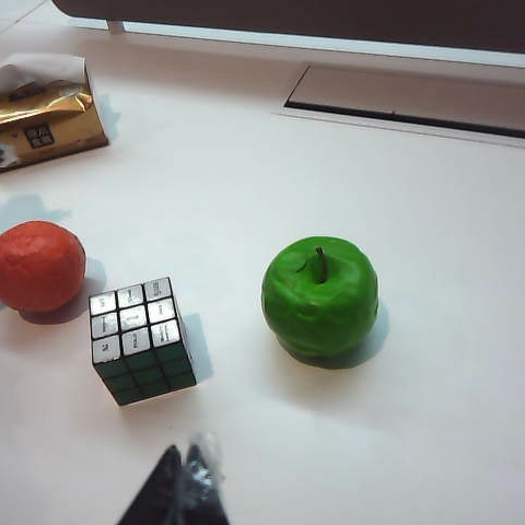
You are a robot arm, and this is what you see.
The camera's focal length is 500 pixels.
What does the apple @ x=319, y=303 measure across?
Maybe 7.7 centimeters.
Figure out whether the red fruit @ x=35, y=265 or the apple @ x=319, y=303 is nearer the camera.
Pretty sure it's the apple.
